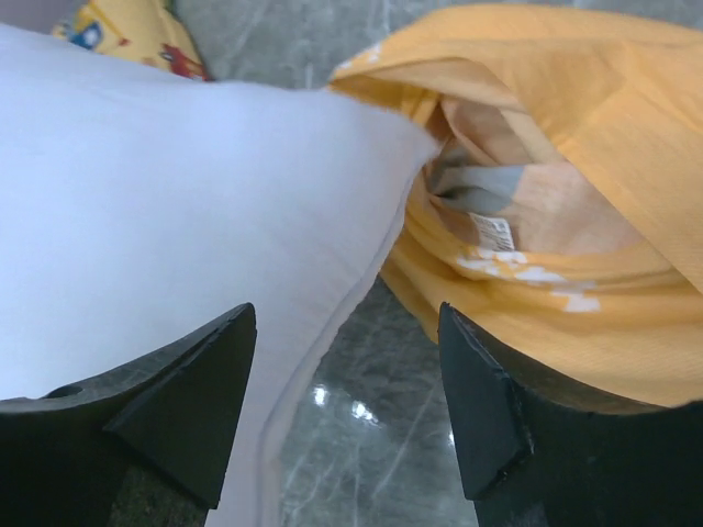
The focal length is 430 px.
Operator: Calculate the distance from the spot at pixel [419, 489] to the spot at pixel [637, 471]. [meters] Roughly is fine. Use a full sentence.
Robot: distance from the spot at pixel [419, 489] to the spot at pixel [637, 471] is roughly 0.36 meters
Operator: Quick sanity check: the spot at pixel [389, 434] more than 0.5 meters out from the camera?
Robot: no
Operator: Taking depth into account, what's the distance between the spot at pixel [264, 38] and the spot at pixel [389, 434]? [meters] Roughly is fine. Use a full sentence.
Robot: In the real scene, the spot at pixel [264, 38] and the spot at pixel [389, 434] are separated by 0.47 meters, point to point.
